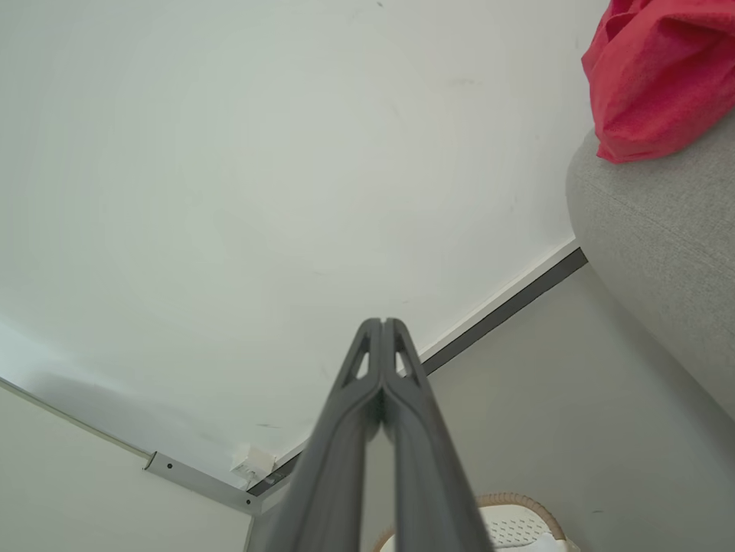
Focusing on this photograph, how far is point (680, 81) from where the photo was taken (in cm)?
22.8

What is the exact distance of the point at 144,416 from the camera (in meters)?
1.02

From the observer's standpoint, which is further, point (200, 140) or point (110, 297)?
point (110, 297)

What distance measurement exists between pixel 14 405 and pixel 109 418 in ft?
0.92

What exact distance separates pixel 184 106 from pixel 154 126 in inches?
2.64

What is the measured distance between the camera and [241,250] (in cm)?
76.5

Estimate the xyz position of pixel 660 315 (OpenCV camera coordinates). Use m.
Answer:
(0.246, 0.032, 0.296)

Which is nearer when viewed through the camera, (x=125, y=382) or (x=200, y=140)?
(x=200, y=140)

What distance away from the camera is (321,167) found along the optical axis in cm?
68.2

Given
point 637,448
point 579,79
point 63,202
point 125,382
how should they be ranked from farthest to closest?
point 125,382
point 63,202
point 579,79
point 637,448

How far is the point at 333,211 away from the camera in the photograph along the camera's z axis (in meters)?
0.72

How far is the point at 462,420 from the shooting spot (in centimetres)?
73.6

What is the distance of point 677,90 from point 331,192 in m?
0.54

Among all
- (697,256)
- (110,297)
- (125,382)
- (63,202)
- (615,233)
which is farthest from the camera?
(125,382)

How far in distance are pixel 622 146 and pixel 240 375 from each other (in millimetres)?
902

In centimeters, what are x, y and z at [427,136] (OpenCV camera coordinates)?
(10.2, -23.7, 65.0)

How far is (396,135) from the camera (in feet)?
2.14

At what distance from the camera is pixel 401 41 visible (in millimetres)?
586

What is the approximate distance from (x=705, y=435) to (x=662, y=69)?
0.44 metres

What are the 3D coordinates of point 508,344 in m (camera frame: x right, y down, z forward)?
(0.299, 0.145, 0.772)

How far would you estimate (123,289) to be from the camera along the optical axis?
81.9 centimetres

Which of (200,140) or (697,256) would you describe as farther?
(200,140)

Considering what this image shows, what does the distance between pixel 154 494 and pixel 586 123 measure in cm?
117.3
